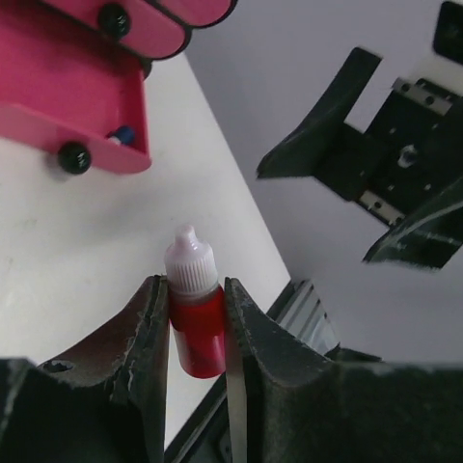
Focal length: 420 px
Compute the real length of the ribbed white cap located at 192,274. (Unit: inches) Reply in plain English. -> Around 1 in, longest side.
Check whether the width of the ribbed white cap located at 192,274 is under 1.2 in. -> Yes.
What's the depth of the ribbed white cap located at 192,274 in this frame? (Unit: inches) Reply in plain English. -> Depth: 5 in.
